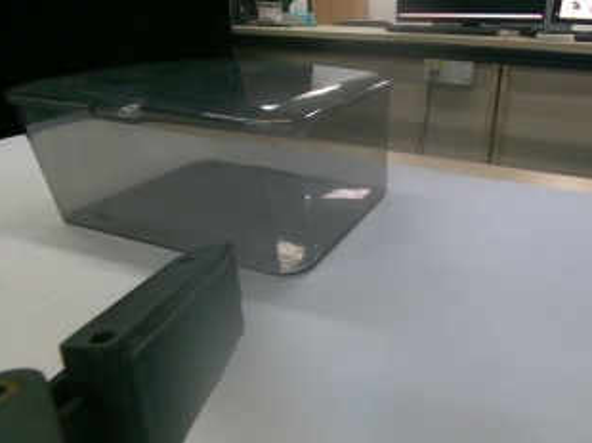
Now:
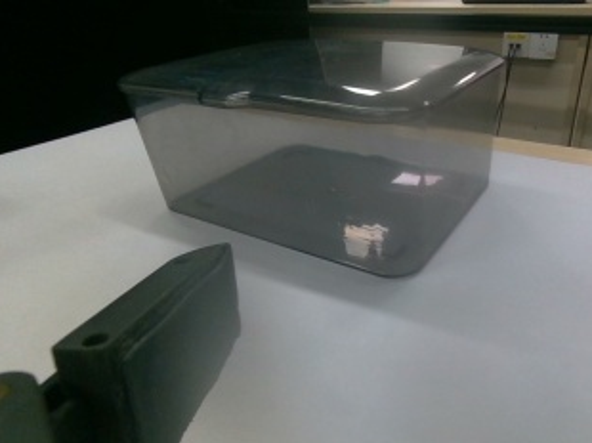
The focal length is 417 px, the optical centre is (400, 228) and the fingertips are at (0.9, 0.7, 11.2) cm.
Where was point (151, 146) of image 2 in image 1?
[44, 159]
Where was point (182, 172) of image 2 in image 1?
[79, 186]
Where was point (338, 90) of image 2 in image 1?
[226, 104]
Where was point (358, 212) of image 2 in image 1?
[257, 219]
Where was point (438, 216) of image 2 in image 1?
[331, 220]
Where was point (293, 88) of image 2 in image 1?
[183, 102]
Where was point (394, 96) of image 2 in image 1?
[279, 109]
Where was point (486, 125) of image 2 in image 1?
[379, 139]
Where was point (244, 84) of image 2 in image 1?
[137, 97]
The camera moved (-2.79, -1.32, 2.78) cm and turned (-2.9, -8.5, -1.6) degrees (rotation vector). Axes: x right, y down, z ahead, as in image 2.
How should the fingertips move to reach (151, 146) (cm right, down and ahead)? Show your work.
Match in image 1: (44, 159)
Lens distortion: small, but the parallax is too slight for a reliable depth
Estimated depth ≈ 29.4 cm
Right of the camera ≈ -17.7 cm
Down from the camera ≈ -5.9 cm
From the fingertips = (right, down, depth) - fingertips = (-17.7, -5.9, 29.4) - (0.9, 0.7, 11.2) = (-18.6, -6.6, 18.2) cm
Would the fingertips close on that exact spot? no
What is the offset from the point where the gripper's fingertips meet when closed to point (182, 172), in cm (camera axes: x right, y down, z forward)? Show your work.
Match in image 1: (79, 186)
Lens distortion: small, but the parallax is too slight for a reliable depth
Estimated depth ≈ 29.3 cm
Right of the camera = (x - centre x) * depth / focal length = (182 - 400) * 29.3 / 417 = -15.3 cm
Down from the camera = (y - centre y) * depth / focal length = (172 - 228) * 29.3 / 417 = -3.9 cm
From the fingertips = (right, down, depth) - fingertips = (-15.3, -3.9, 29.3) - (0.9, 0.7, 11.2) = (-16.2, -4.6, 18.1) cm
Would the fingertips close on that exact spot? no
